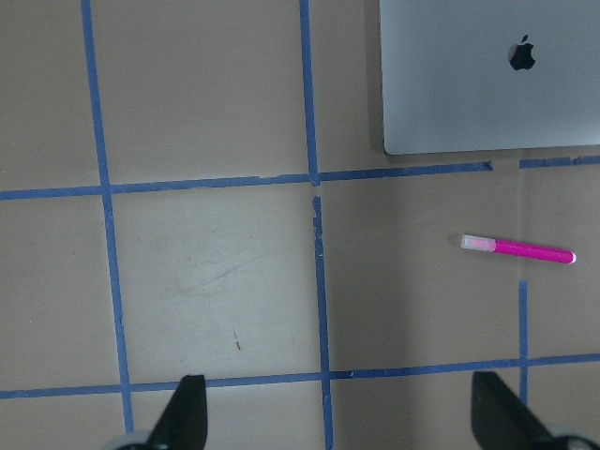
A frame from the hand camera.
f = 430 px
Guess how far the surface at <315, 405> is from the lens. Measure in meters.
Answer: 0.526
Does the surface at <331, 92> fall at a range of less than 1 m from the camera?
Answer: Yes.
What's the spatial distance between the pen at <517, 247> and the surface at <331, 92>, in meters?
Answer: 0.277
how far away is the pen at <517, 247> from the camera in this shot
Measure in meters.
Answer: 0.497
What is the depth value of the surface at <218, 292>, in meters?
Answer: 0.509
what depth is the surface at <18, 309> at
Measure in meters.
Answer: 0.508
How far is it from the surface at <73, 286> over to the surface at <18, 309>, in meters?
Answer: 0.072
